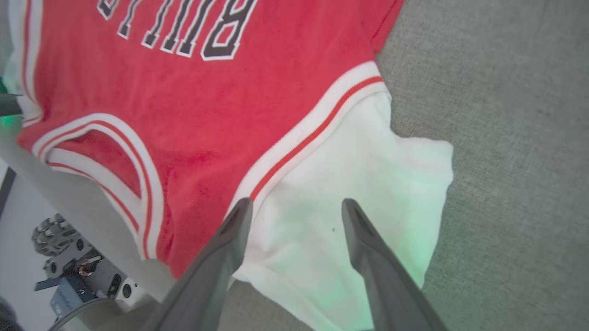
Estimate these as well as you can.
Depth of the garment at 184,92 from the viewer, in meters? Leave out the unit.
0.169

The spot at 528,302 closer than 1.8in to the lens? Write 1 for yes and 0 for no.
0

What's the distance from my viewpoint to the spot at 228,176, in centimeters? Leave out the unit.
15.3

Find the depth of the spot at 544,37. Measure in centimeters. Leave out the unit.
11.8

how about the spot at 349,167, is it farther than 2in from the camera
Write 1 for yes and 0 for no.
1

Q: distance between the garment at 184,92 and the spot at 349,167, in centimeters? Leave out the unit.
13.4

